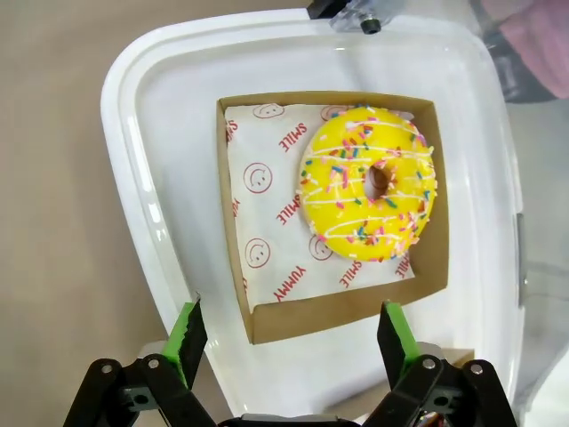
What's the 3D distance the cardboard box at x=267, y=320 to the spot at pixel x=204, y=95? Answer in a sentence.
Measured in 3D, the distance from the cardboard box at x=267, y=320 to the spot at pixel x=204, y=95 is 13 cm.

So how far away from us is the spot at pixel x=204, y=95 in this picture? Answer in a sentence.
The spot at pixel x=204, y=95 lies at roughly 17 cm from the camera.

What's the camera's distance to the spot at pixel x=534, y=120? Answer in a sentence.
In camera coordinates, the spot at pixel x=534, y=120 has a depth of 24 cm.

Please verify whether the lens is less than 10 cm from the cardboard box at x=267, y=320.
nope

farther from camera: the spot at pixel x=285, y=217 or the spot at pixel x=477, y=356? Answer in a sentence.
Depth comparison of the spot at pixel x=285, y=217 and the spot at pixel x=477, y=356: the farther is the spot at pixel x=477, y=356.

